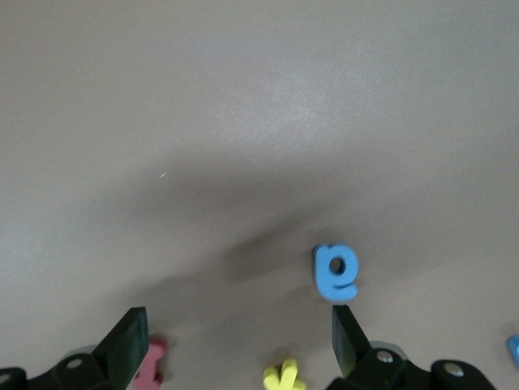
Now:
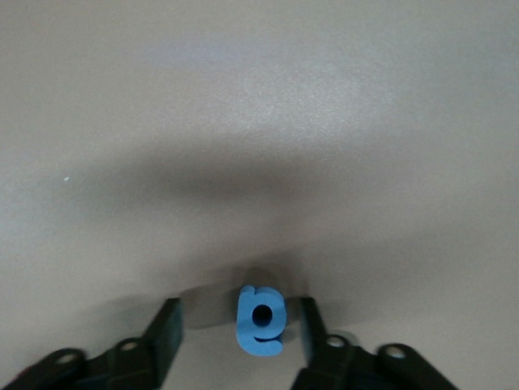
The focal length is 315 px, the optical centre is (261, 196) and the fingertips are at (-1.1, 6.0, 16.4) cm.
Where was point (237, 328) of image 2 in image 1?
[316, 279]
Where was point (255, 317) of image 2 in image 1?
[331, 268]
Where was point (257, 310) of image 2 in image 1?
[333, 262]
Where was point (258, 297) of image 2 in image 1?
[332, 251]
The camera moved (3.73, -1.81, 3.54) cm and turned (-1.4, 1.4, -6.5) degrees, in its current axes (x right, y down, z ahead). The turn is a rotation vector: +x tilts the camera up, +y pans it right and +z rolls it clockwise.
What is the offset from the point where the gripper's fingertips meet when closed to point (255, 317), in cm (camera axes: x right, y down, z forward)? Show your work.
In image 1: (331, 268)
Lens distortion: small
Without the rotation = (331, 268) rotated by (1.4, -1.4, 6.5) degrees = (315, 267)
Disparity in x = 315 - 255 = 60 px
Pixels from centre = 315 - 261 = 54 px
Depth = (focal length * move right - pixels from centre * move ahead) / disparity = (315 * 3.73 - 54 * 3.54) / 60 = (1174.95 - 191.16) / 60 = 983.79 / 60 = 16.4 cm
Right of the camera = (x - centre x) * depth / focal length = (255 - 261) * 16.4 / 315 = -0.3 cm
Down from the camera = (y - centre y) * depth / focal length = (317 - 196) * 16.4 / 315 = 6.3 cm
From the fingertips = (right, down, depth) - fingertips = (-0.3, 6.3, 16.4) - (-1.1, 6.0, 16.4) = (0.8, 0.3, 0.0) cm
Between the fingers? yes
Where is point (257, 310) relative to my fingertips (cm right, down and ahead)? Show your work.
In image 1: (333, 262)
Lens distortion: small
Without the rotation = (333, 262) rotated by (1.4, -1.4, 6.5) degrees = (317, 261)
Disparity in x = 317 - 257 = 60 px
Pixels from centre = 317 - 261 = 56 px
Depth = (focal length * move right - pixels from centre * move ahead) / disparity = (315 * 3.73 - 56 * 3.54) / 60 = (1174.95 - 198.24) / 60 = 976.71 / 60 = 16.3 cm
Right of the camera = (x - centre x) * depth / focal length = (257 - 261) * 16.3 / 315 = -0.2 cm
Down from the camera = (y - centre y) * depth / focal length = (310 - 196) * 16.3 / 315 = 5.9 cm
From the fingertips = (right, down, depth) - fingertips = (-0.2, 5.9, 16.3) - (-1.1, 6.0, 16.4) = (0.9, -0.1, -0.1) cm
Between the fingers? yes
